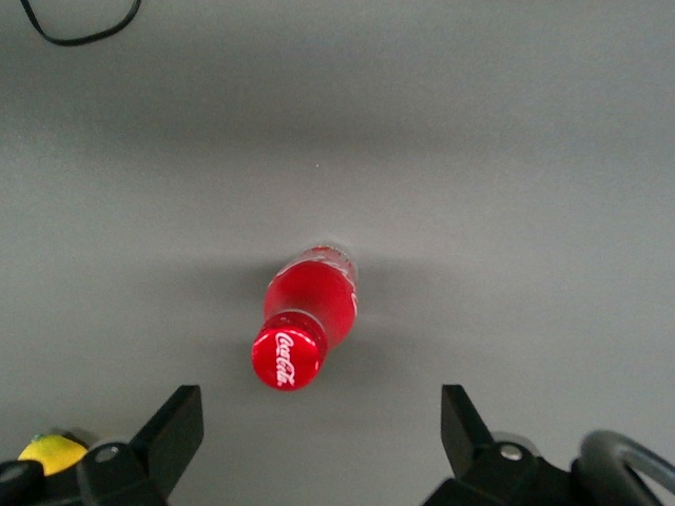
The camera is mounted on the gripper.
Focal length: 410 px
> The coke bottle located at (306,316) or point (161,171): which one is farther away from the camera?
Comparing the coke bottle located at (306,316) with point (161,171), the object at greater depth is point (161,171).
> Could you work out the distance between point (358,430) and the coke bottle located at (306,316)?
The real-world distance between point (358,430) and the coke bottle located at (306,316) is approximately 22.8 centimetres.
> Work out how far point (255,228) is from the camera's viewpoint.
Point (255,228) appears at a camera distance of 32.5 centimetres.
